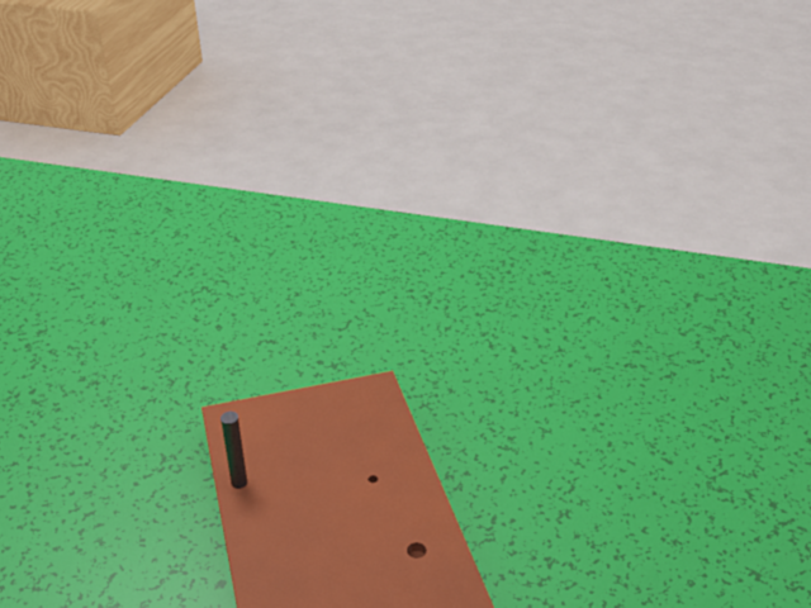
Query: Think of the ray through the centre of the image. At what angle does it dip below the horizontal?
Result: 37 degrees
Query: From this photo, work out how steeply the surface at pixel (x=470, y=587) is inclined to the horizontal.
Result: 0 degrees
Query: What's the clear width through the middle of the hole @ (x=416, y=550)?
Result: 0.9 centimetres
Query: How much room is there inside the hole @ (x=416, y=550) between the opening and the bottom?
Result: 0.6 centimetres
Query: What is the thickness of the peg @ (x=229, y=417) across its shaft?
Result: 0.8 centimetres
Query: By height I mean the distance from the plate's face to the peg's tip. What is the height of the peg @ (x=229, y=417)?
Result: 4.5 centimetres
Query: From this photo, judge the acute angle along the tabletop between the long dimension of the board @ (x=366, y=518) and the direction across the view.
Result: 74 degrees
